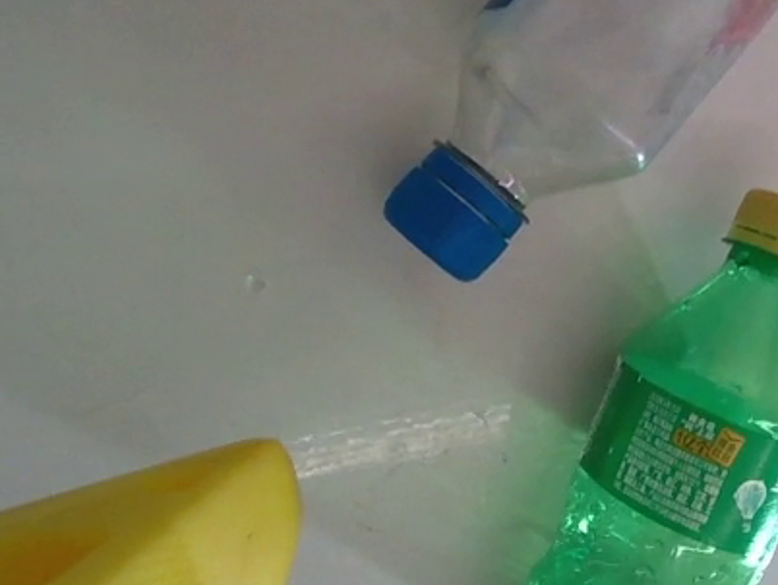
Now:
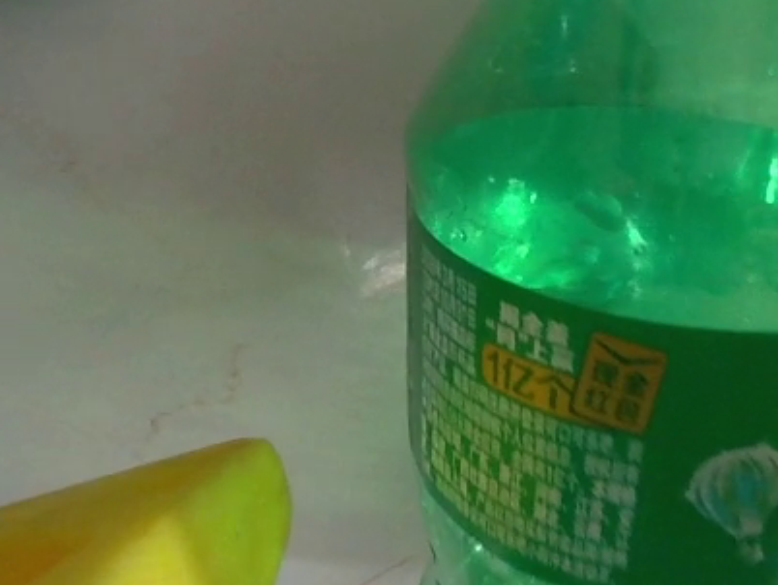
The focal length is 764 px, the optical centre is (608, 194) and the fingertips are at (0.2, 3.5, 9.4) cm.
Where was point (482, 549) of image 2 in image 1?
[644, 518]
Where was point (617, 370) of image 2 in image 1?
[727, 442]
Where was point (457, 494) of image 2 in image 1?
[637, 493]
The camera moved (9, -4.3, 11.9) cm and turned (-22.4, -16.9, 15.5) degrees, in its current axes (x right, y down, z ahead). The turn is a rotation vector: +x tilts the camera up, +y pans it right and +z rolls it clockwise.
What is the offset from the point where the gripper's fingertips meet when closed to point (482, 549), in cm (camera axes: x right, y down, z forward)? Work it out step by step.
Same point in image 1: (644, 518)
Lens distortion: small
Corrected for the turn = (644, 518) rotated by (22.4, 16.9, -15.5) degrees = (914, 162)
Disparity in x = 914 - 482 = 432 px
Pixels from centre = 914 - 608 = 306 px
Depth = (focal length × move right - pixels from centre × move ahead) / disparity = (764 × 9 - 306 × 11.9) / 432 = (6876 - 3641.4) / 432 = 3234.6 / 432 = 7.5 cm
Right of the camera = (x - centre x) × depth / focal length = (482 - 608) × 7.5 / 764 = -1.2 cm
Down from the camera = (y - centre y) × depth / focal length = (549 - 194) × 7.5 / 764 = 3.5 cm
Offset = (right, down, depth) - fingertips = (-1.2, 3.5, 7.5) - (0.2, 3.5, 9.4) = (-1.4, 0.0, -1.9) cm
Between the fingers? yes
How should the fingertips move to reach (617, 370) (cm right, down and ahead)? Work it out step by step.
Same point in image 1: (727, 442)
Lens distortion: small
Corrected for the turn = (727, 442) rotated by (22.4, 16.9, -15.5) degrees = (993, 70)
Disparity in x = 993 - 617 = 376 px
Pixels from centre = 993 - 608 = 385 px
Depth = (focal length × move right - pixels from centre × move ahead) / disparity = (764 × 9 - 385 × 11.9) / 376 = (6876 - 4581.5) / 376 = 2294.5 / 376 = 6.1 cm
Right of the camera = (x - centre x) × depth / focal length = (617 - 608) × 6.1 / 764 = 0.1 cm
Down from the camera = (y - centre y) × depth / focal length = (370 - 194) × 6.1 / 764 = 1.4 cm
Offset = (right, down, depth) - fingertips = (0.1, 1.4, 6.1) - (0.2, 3.5, 9.4) = (-0.1, -2.1, -3.3) cm
Between the fingers? no
